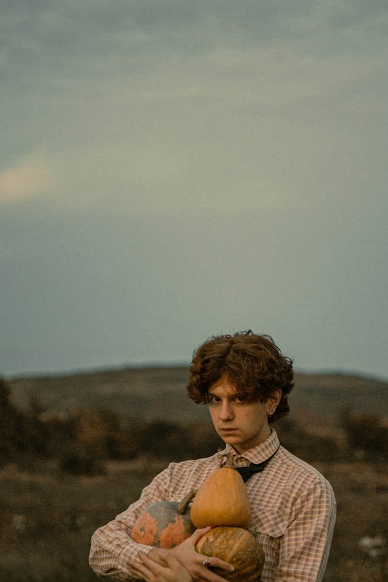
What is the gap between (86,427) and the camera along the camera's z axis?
2600 cm

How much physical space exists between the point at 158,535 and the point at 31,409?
79.9 ft

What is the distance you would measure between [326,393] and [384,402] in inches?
302

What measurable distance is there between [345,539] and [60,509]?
4.46 metres

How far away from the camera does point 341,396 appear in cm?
5777

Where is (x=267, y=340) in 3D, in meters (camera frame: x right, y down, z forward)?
(0.29, 0.20, 2.76)

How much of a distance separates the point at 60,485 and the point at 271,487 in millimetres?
13119

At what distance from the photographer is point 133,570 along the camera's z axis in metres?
2.35

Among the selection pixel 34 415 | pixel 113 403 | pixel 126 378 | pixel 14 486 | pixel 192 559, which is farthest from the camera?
pixel 126 378

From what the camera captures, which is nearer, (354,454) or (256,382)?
(256,382)

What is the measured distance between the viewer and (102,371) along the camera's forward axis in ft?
229

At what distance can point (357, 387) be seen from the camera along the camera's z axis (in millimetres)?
61667

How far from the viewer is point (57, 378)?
65.9 m

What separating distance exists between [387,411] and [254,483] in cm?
4917

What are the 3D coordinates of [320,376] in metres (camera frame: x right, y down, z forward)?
(12.43, 8.58, 69.50)

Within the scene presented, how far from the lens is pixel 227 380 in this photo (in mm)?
2607

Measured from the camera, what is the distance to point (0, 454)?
2140 centimetres

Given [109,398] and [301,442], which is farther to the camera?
[109,398]

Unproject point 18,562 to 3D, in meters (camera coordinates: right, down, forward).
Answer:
(-1.90, 2.95, 7.74)

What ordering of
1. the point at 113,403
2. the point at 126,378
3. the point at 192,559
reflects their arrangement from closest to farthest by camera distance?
the point at 192,559 < the point at 113,403 < the point at 126,378

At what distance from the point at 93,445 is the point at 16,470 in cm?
574

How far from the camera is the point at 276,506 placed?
2.45m
